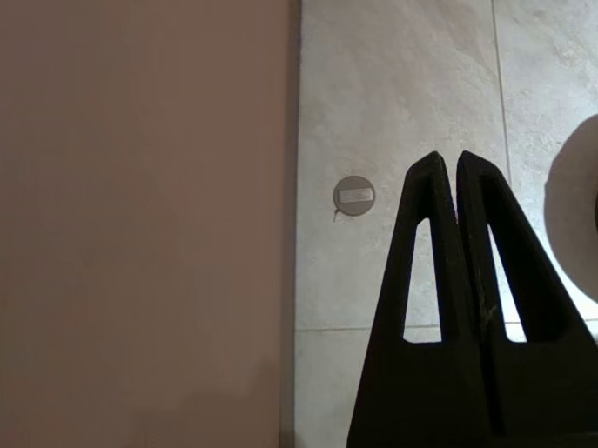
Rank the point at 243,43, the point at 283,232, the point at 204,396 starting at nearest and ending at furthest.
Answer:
the point at 204,396, the point at 243,43, the point at 283,232

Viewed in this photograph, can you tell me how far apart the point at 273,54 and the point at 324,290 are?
1.011 ft

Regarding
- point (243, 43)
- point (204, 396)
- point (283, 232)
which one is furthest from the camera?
point (283, 232)

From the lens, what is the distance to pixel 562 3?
83.1 cm

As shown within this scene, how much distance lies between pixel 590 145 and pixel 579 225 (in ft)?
0.414

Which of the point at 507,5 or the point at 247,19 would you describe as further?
the point at 507,5

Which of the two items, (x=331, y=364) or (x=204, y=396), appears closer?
(x=204, y=396)

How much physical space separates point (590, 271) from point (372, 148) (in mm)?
347

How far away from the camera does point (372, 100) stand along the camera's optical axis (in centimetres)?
83.8

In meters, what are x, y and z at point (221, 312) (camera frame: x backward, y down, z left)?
(-0.493, 0.073, 0.062)

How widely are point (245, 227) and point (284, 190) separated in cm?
18.2

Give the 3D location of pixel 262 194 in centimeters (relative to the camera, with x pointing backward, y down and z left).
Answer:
(-63.3, -3.3, 3.7)

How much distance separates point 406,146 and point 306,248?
0.669ft

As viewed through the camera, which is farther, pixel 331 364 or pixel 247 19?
pixel 331 364

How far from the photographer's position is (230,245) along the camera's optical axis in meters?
0.517

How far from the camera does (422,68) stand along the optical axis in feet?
2.756

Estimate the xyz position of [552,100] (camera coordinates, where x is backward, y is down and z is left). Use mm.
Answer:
(-794, -185, -376)

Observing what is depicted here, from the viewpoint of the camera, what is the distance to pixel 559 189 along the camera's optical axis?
0.753 metres

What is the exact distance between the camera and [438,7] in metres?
0.858

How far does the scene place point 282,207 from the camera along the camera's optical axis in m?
0.726

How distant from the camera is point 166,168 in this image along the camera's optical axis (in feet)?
1.283

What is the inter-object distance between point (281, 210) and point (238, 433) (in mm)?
282

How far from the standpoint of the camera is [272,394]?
0.641 meters
